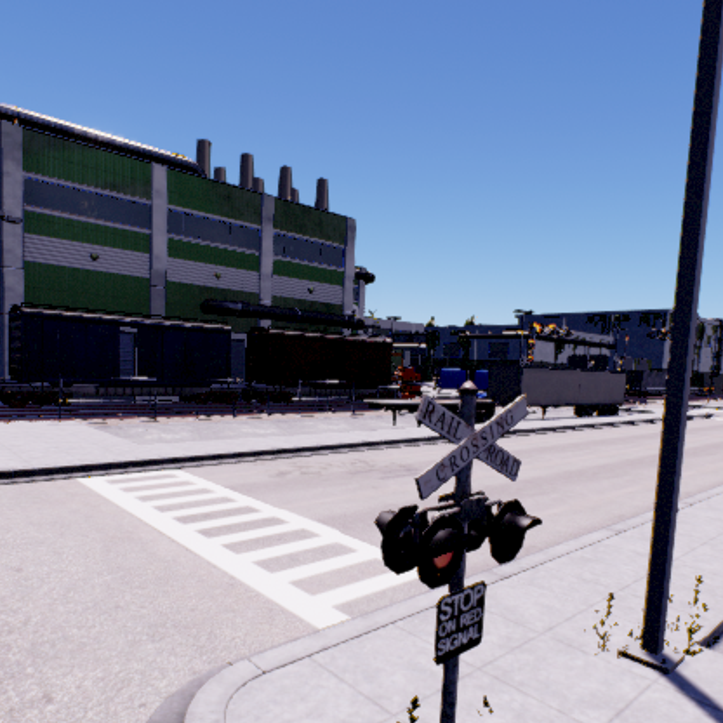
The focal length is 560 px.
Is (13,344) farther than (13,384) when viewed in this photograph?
Yes

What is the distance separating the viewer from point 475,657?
5.67 meters

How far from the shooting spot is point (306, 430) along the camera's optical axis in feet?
94.4

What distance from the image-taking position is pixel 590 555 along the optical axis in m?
9.27

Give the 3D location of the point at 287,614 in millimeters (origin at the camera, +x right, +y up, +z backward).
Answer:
(-985, -3376, -7049)

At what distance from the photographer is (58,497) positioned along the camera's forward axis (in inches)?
487

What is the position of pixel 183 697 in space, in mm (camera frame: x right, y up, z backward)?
(-1717, -3248, -5021)

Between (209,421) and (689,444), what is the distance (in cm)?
2483

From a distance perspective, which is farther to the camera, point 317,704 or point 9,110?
point 9,110

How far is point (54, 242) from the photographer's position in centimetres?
3219

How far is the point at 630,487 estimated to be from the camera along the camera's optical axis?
54.6ft

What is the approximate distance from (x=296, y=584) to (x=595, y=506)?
30.0 ft

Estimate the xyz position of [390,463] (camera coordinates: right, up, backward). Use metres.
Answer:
(0.97, -3.60, -18.96)

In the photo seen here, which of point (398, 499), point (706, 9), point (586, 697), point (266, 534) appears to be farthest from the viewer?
point (398, 499)

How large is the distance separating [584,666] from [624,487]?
1237cm

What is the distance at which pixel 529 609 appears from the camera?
6.97 meters

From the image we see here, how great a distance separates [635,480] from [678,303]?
1393 cm

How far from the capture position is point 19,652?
580cm

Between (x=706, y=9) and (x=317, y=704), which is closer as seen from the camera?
(x=317, y=704)

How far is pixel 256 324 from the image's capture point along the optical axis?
41132mm

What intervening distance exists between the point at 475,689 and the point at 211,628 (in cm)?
332

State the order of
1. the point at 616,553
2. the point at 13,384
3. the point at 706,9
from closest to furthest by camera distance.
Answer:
the point at 706,9, the point at 616,553, the point at 13,384

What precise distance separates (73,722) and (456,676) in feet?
12.2
